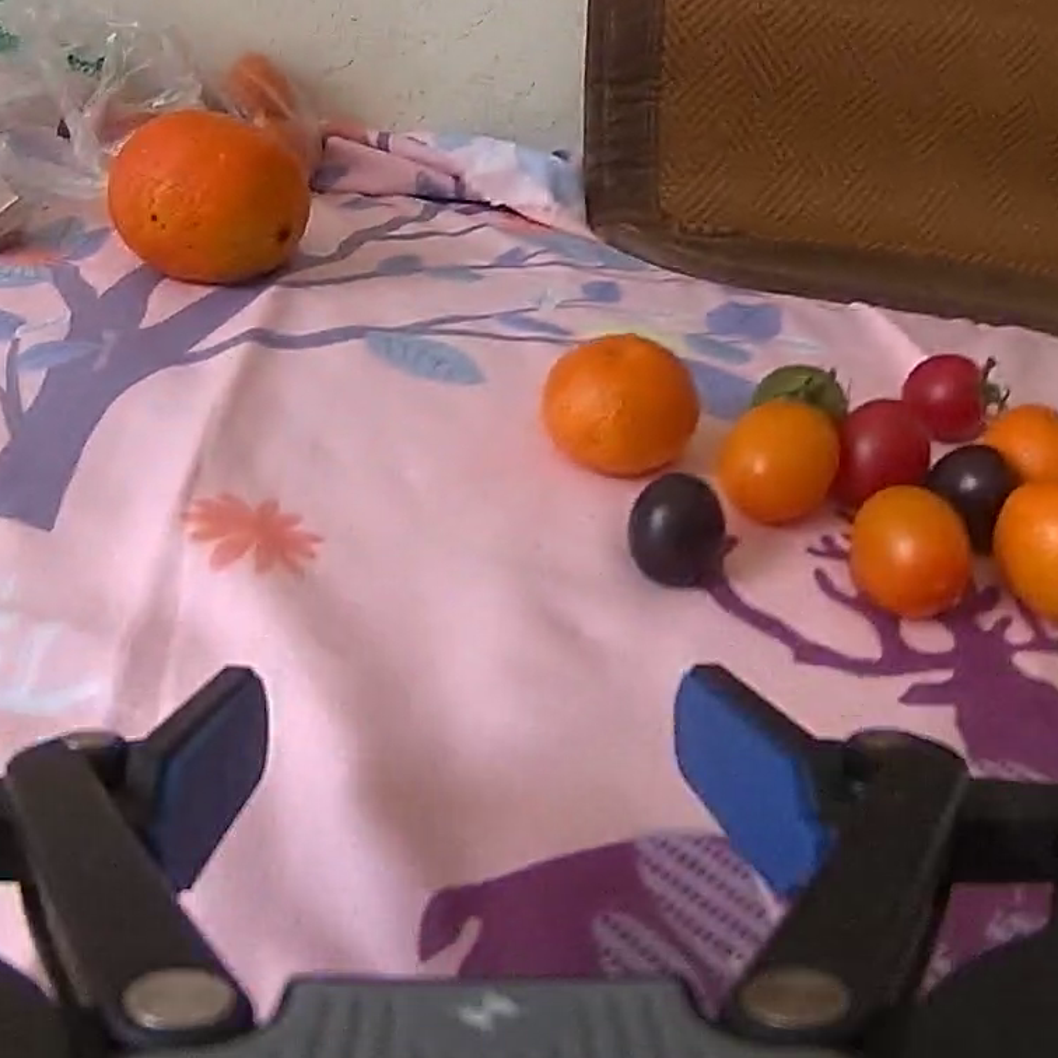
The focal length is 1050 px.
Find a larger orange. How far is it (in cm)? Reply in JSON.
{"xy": [207, 192], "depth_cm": 33.9}
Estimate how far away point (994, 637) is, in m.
0.232
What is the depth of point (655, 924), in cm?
16.0
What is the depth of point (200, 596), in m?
0.215
